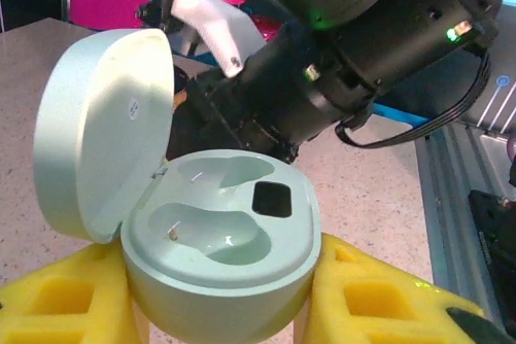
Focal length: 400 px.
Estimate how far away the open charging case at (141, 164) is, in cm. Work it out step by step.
Real size ≈ 5.9 cm
Opposite edges: (52, 73), (292, 317)
Size in the image = sqrt((292 - 52)^2 + (317 - 73)^2) = 342 px
Distance = focal length * real size / size in the image = 400 * 5.9 / 342 = 6.9 cm
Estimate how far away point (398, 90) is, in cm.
68.3
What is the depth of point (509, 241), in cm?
38.4
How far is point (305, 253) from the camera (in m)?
0.071
